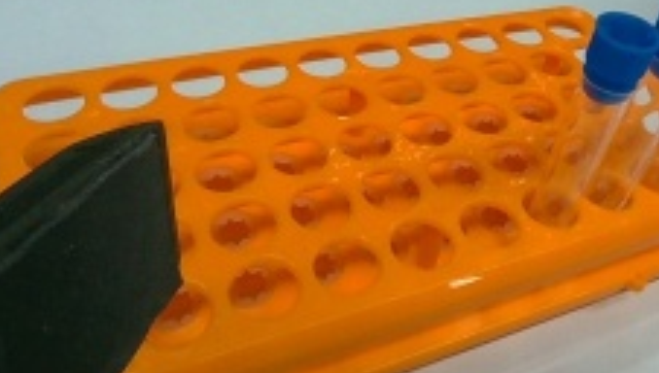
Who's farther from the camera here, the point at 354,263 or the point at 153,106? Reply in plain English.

The point at 153,106 is more distant.

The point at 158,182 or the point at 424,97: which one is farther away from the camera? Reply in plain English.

The point at 424,97, it's more distant.

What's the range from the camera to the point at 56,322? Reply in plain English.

Its depth is about 6.9 cm.

